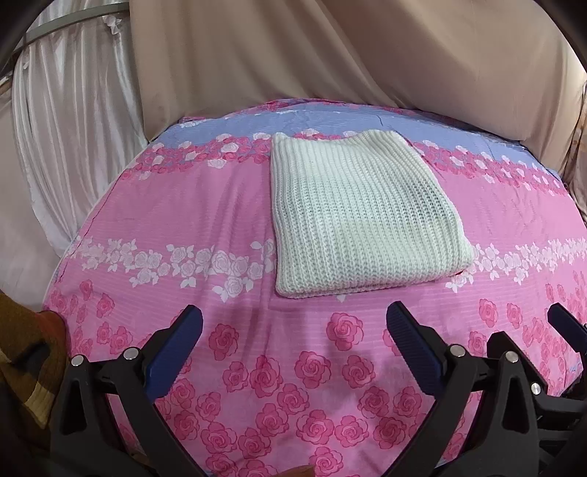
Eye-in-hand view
Judging by eye, the pink rose-print table cover @ <257, 367> is 0.181 metres from the camera.
Looking through the camera, the white knitted sweater @ <361, 217> is about 0.215 metres away.
Straight-line distance, the pink rose-print table cover @ <257, 367> to the white knitted sweater @ <361, 217>: 0.176 metres.
The image puts the spot at pixel <241, 122> at a depth of 0.494 metres.
The camera sees the spot at pixel <127, 232> at a depth of 0.297 metres.
Along the camera's viewing axis, the spot at pixel <282, 182> is 0.251 metres out.
